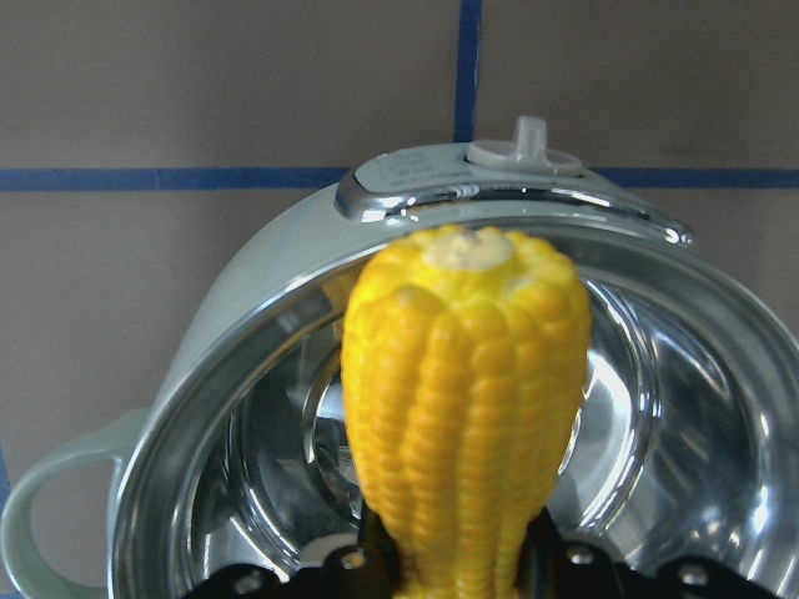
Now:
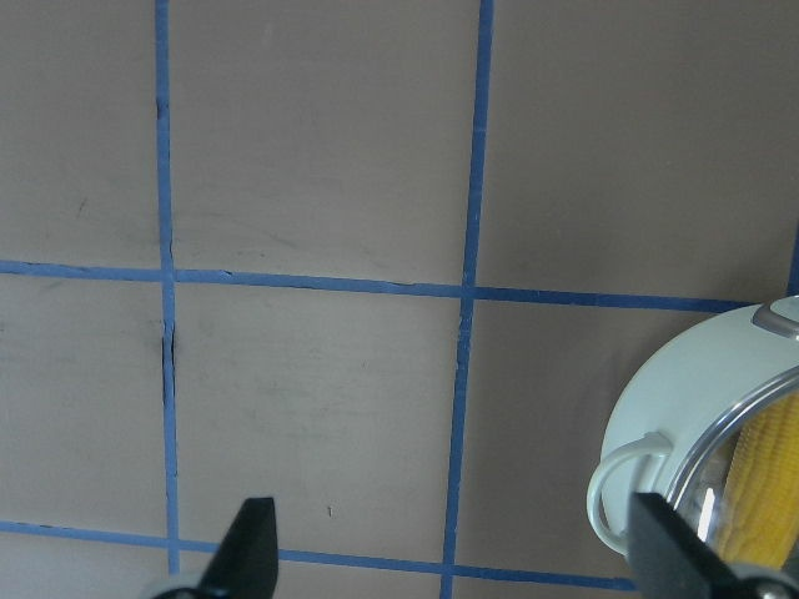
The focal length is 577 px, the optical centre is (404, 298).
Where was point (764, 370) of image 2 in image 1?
[268, 282]
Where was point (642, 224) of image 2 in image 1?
[206, 41]
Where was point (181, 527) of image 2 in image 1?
out of view
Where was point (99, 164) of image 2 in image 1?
out of view
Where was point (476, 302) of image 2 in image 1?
out of view
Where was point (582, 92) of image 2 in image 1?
out of view
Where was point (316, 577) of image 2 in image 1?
out of view
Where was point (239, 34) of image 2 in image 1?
out of view
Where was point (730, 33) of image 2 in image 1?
out of view
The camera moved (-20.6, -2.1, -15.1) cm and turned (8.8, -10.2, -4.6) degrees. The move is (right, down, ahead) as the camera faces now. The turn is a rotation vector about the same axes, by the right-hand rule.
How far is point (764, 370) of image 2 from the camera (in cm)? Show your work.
Match in image 1: (268, 282)
Lens distortion: small
With the camera's turn undone = (268, 282) rotated by (-8.8, 10.2, 4.6) degrees = (371, 364)
Disparity in x = 371 - 764 = -393 px
Pixels from centre = 371 - 404 = -33 px
Depth = (focal length · move right - pixels from centre · move ahead) / disparity = (577 · (-20.6) - (-33) · (-15.1)) / (-393) = (-11886.2 - 498.3) / (-393) = -12384.5 / (-393) = 31.5 cm
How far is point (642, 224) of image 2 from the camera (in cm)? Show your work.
Match in image 1: (206, 41)
Lens distortion: small
With the camera's turn undone = (206, 41) rotated by (-8.8, 10.2, 4.6) degrees = (338, 139)
Disparity in x = 338 - 642 = -304 px
Pixels from centre = 338 - 404 = -66 px
Depth = (focal length · move right - pixels from centre · move ahead) / disparity = (577 · (-20.6) - (-66) · (-15.1)) / (-304) = (-11886.2 - 996.6) / (-304) = -12882.8 / (-304) = 42.4 cm
